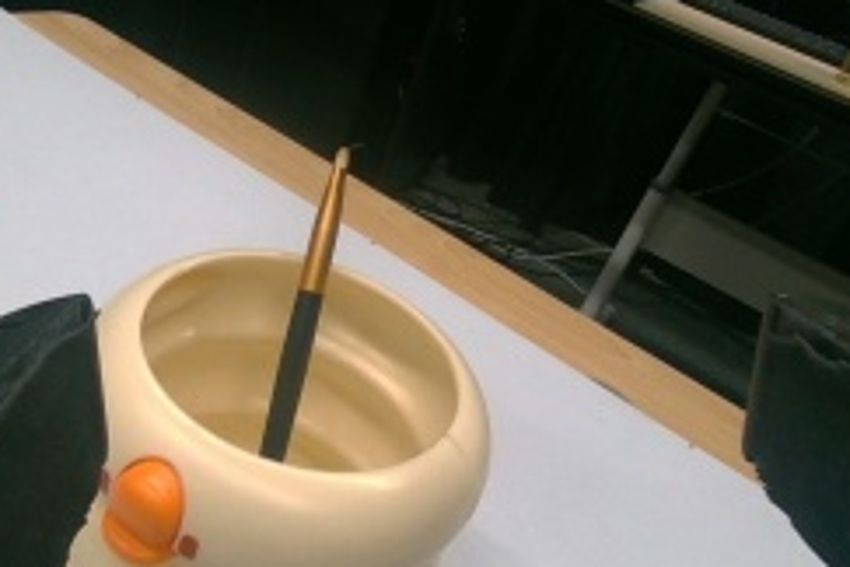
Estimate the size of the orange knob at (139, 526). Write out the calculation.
True size ≈ 2.1 cm
Edge pixels: (131, 562), (156, 460)
Apparent size = √((156 - 131)² + (562 - 460)²) = 105 px
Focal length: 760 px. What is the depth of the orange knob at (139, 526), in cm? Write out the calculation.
Depth = focal length · true size / apparent size = 760 · 2.1 / 105 = 15.2 cm
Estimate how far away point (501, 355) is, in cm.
39.0
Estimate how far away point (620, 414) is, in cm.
38.0
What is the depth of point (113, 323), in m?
0.17
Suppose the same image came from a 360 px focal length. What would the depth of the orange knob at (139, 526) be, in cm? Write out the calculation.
Depth = focal length · true size / apparent size = 360 · 2.1 / 105 = 7.2 cm
